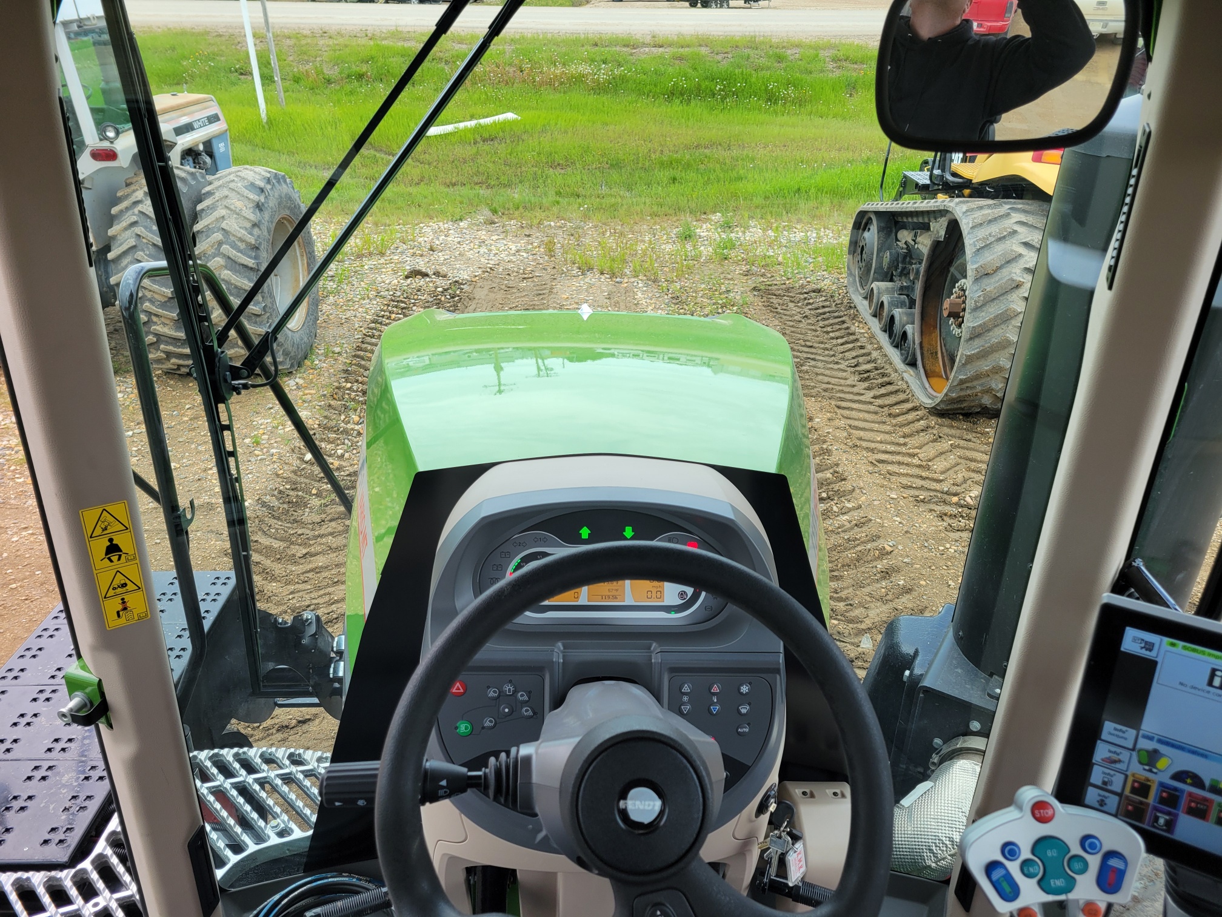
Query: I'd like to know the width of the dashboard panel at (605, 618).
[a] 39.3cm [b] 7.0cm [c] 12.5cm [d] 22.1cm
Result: [a] 39.3cm
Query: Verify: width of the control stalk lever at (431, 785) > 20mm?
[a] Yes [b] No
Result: [a] Yes
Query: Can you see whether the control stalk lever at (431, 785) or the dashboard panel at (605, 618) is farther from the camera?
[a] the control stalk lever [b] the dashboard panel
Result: [b] the dashboard panel
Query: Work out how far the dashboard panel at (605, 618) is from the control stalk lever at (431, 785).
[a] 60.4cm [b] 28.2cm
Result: [b] 28.2cm
